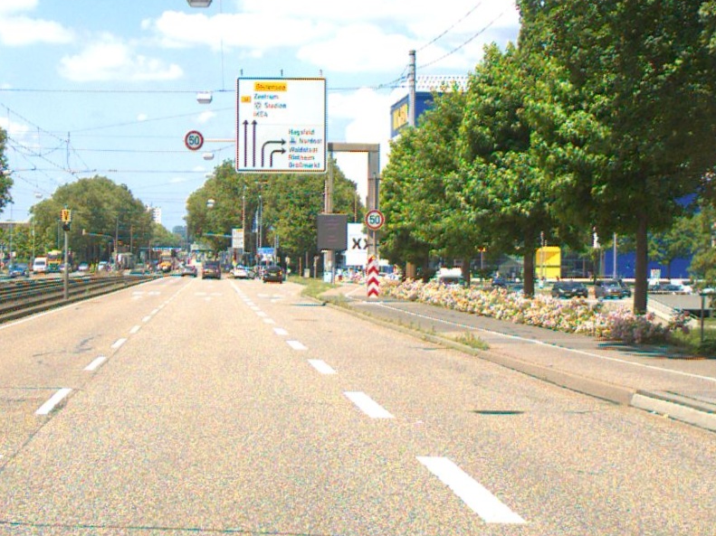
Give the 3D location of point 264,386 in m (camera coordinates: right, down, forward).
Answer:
(-1.09, 1.32, 17.01)

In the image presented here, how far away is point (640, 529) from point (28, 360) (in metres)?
13.5

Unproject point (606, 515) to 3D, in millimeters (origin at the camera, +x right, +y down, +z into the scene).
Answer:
(1409, 1347, 8505)

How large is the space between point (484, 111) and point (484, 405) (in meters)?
28.9

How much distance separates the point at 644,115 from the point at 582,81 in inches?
71.0

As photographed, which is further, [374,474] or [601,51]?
[601,51]

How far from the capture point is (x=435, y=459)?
10.8m

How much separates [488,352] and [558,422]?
35.4ft

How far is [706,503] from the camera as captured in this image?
30.0 ft

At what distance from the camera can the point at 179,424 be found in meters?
12.8

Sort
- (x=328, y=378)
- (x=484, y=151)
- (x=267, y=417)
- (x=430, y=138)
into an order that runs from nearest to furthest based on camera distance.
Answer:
(x=267, y=417), (x=328, y=378), (x=484, y=151), (x=430, y=138)

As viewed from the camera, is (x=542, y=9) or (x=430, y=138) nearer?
(x=542, y=9)

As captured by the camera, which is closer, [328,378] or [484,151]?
[328,378]

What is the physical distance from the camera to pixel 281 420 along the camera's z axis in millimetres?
13283

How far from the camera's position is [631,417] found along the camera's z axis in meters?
14.2

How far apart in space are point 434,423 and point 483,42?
3176cm

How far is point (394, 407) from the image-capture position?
48.1 feet

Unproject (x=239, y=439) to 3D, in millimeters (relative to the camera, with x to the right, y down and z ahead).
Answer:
(-959, 1324, 11755)

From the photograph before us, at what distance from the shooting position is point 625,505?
900cm

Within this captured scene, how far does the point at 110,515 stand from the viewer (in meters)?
8.16

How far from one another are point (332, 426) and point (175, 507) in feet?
15.6

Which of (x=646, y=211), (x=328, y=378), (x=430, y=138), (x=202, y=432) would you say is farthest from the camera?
(x=430, y=138)

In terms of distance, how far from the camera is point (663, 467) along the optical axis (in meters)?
10.7
